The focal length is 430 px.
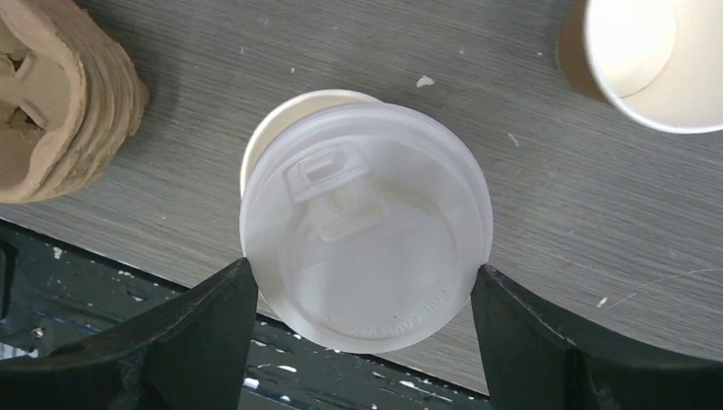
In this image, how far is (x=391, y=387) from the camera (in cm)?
31.3

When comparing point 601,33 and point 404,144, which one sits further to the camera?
point 601,33

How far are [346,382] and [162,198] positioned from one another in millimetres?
191

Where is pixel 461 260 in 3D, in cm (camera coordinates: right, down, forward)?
(3.3, 1.8, 13.7)

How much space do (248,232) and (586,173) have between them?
0.709 ft

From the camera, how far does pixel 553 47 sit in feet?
0.810

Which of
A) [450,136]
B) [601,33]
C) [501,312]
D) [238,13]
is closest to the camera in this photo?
[501,312]

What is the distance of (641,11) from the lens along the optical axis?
0.756ft

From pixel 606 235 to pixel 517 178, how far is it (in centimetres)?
6.8

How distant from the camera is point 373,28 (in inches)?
10.23

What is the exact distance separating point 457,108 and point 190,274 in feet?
0.732

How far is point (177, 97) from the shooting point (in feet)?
0.946

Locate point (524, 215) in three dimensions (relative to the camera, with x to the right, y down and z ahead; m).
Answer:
(0.105, 0.007, 0.271)

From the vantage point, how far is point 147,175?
30.5 centimetres

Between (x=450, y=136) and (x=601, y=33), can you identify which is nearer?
(x=450, y=136)

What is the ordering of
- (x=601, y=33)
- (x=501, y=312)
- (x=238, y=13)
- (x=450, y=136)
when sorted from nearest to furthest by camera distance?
1. (x=501, y=312)
2. (x=450, y=136)
3. (x=601, y=33)
4. (x=238, y=13)

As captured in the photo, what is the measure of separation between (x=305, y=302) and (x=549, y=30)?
0.693ft

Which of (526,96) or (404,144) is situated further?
(526,96)

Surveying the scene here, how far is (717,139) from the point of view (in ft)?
0.799

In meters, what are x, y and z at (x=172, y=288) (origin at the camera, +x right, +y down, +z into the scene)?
(-0.143, 0.063, 0.323)

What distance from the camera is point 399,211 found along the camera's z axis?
0.434 feet

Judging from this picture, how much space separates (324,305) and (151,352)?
7.0cm

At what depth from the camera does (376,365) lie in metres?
0.311
